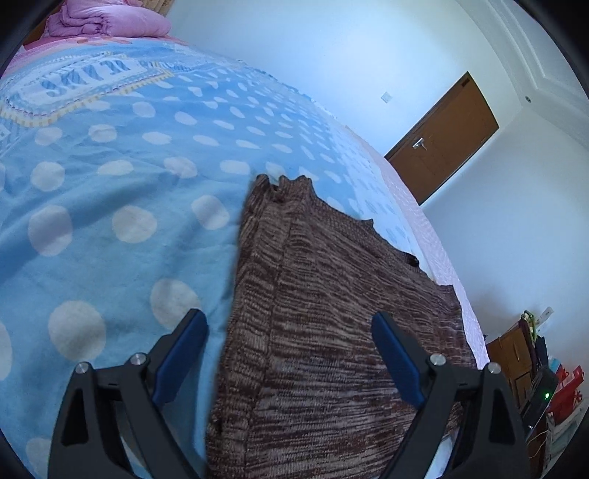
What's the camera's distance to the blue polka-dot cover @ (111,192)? Approximately 0.106 m.
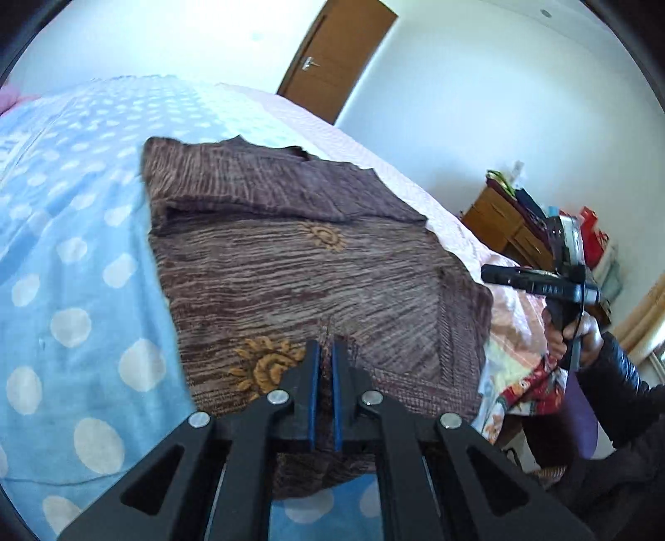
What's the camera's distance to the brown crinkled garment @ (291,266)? Approximately 0.201 m.
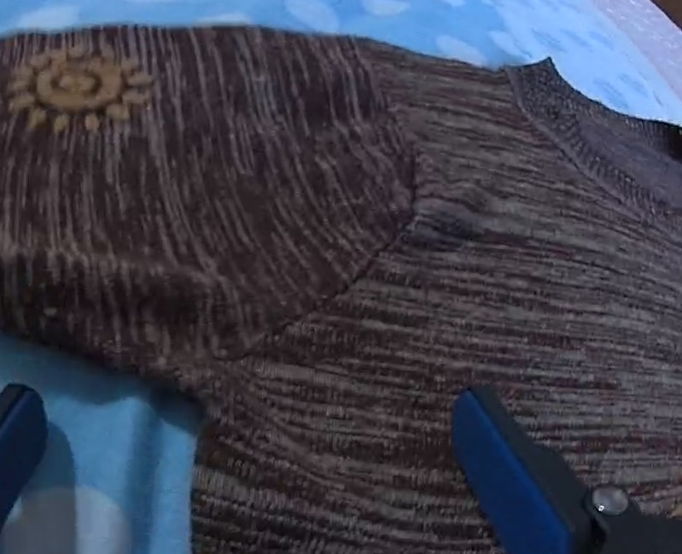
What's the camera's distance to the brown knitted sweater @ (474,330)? Approximately 0.143 m.
